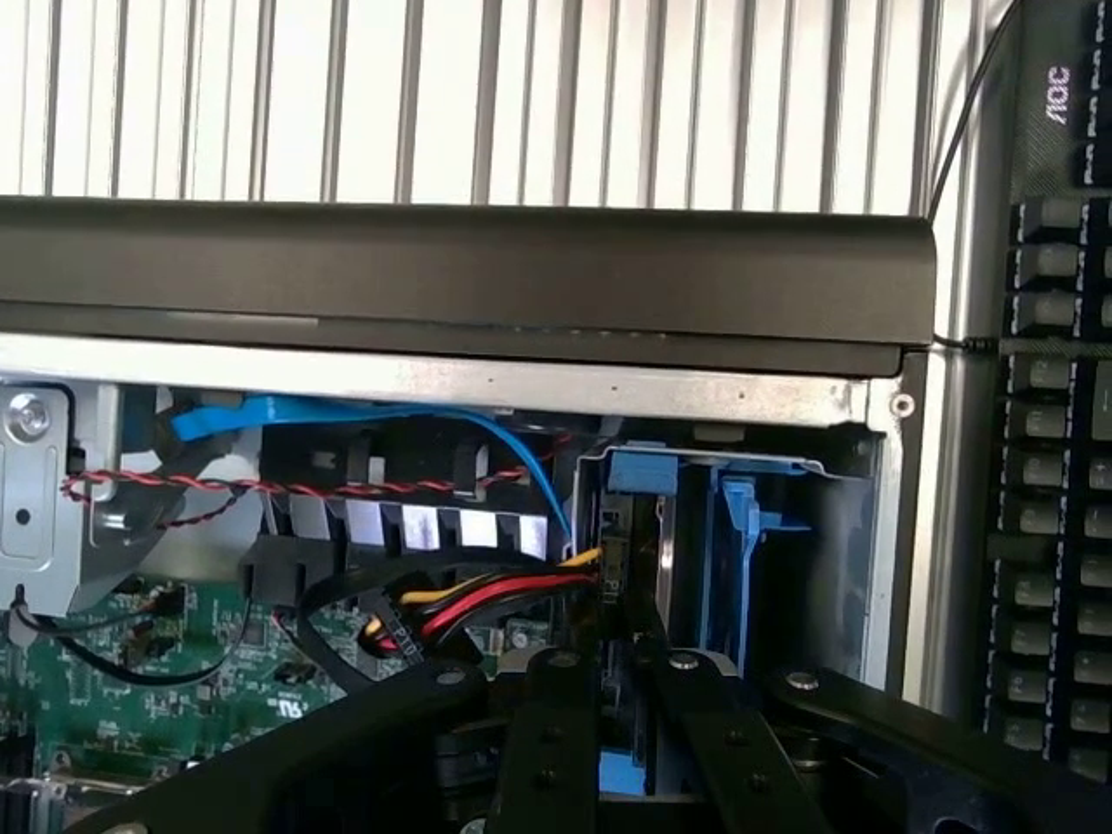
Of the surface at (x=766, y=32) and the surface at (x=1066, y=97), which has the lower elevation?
It's the surface at (x=766, y=32).
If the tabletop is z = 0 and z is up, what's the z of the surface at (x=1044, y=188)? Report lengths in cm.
It's 2.8 cm up.
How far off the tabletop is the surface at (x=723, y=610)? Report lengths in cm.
Its height is 12.0 cm.
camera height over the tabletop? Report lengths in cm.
It's 32.9 cm up.
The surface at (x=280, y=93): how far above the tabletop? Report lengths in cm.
It's 0.0 cm up.
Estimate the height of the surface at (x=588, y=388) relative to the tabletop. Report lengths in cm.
It's 17.6 cm up.
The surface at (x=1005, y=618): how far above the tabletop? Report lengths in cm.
Its height is 3.3 cm.
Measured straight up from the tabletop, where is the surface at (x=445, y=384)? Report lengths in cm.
It's 17.5 cm up.
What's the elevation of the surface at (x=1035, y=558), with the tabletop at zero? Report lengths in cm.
It's 3.2 cm up.
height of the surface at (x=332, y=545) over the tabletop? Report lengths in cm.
It's 9.6 cm up.
